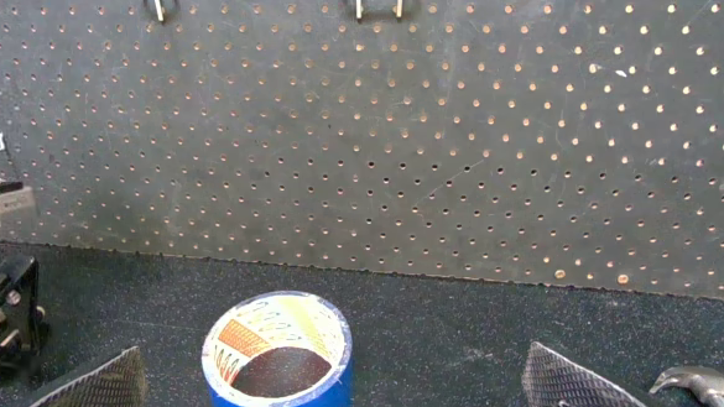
Operator: From the fingertips, how would one move along the gripper's axes to arrive at the blue tape roll near x=279, y=364? [metres]
Robot: I'd say 0.043 m to the left, 0.150 m down and 0.134 m forward.
Operator: From the fingertips, how would one move along the gripper's axes to arrive at the hammer near x=694, y=384? [metres]
Robot: I'd say 0.229 m to the right, 0.139 m down and 0.112 m forward.
